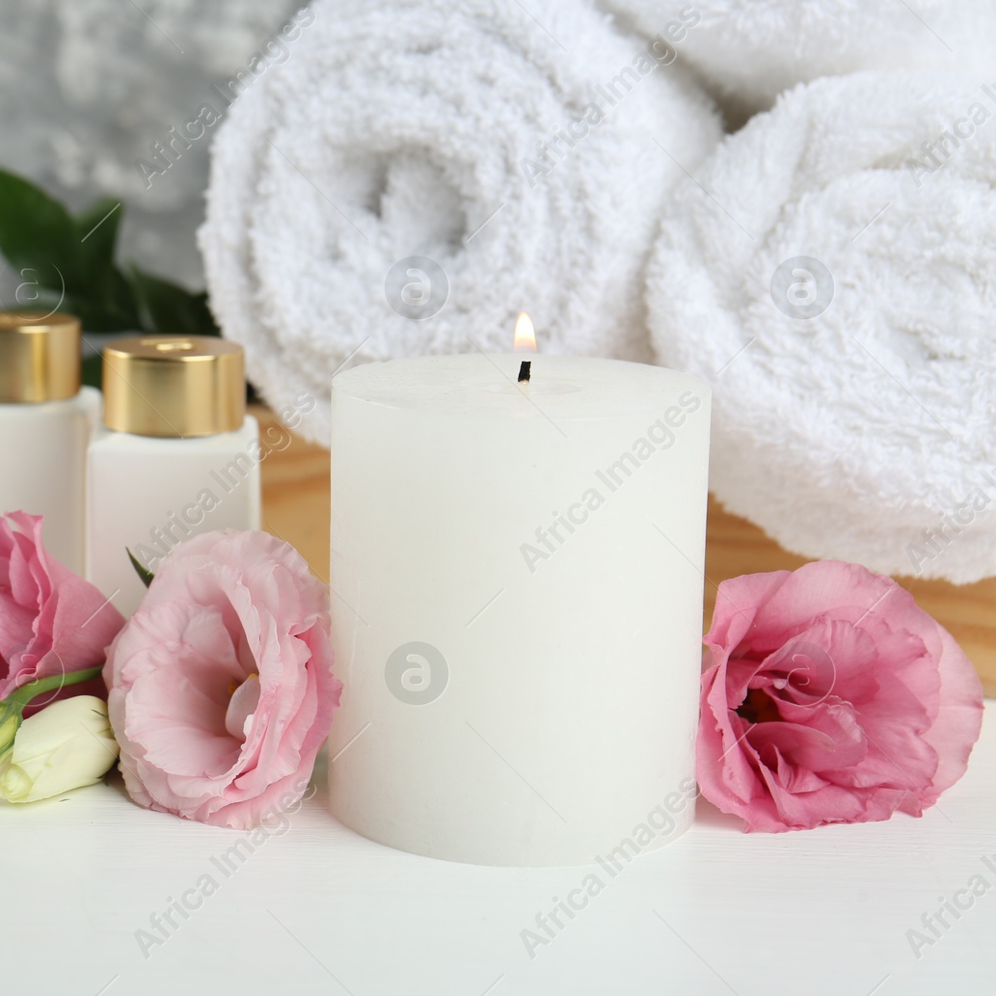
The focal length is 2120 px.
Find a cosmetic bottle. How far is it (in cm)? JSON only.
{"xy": [167, 456], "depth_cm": 46.4}
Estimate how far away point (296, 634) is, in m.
0.409
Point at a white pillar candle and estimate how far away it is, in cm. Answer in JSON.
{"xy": [518, 603], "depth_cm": 39.1}
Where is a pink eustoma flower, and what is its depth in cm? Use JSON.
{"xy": [224, 680], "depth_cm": 42.3}
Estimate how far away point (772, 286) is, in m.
0.452
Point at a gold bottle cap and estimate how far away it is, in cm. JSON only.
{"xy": [174, 386], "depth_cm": 46.3}
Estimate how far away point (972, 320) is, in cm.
43.9
